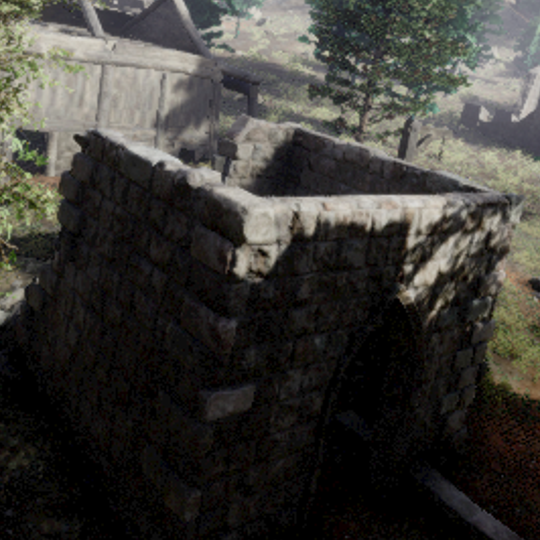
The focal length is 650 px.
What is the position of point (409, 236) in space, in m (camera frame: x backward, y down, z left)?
(-9.09, -0.49, -1.94)

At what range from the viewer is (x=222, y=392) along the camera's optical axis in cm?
777

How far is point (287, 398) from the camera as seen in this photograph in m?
8.66

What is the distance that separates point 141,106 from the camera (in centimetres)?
2399

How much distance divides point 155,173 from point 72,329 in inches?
130

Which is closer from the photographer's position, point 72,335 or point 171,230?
point 171,230

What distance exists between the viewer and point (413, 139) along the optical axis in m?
15.4

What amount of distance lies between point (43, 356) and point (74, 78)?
13.8m

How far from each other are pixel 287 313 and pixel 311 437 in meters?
2.11

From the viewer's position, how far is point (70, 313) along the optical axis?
10469 mm

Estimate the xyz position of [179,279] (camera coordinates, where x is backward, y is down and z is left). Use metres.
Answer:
(-8.05, 0.06, 1.08)

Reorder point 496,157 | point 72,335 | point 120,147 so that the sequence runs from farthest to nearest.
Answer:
point 496,157
point 72,335
point 120,147

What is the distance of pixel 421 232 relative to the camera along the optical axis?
9242mm

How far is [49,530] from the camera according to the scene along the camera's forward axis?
31.2 feet

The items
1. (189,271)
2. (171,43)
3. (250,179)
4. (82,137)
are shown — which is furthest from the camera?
(171,43)

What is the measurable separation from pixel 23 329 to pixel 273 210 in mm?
6415

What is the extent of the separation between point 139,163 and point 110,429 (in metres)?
3.66

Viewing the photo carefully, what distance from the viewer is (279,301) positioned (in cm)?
789

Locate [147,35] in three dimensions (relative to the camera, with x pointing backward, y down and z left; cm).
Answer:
(-2906, -1088, 577)

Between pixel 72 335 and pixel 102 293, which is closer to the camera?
pixel 102 293

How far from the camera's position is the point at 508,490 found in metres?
11.9

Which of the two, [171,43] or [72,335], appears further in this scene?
[171,43]

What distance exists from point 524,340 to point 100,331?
10.7m
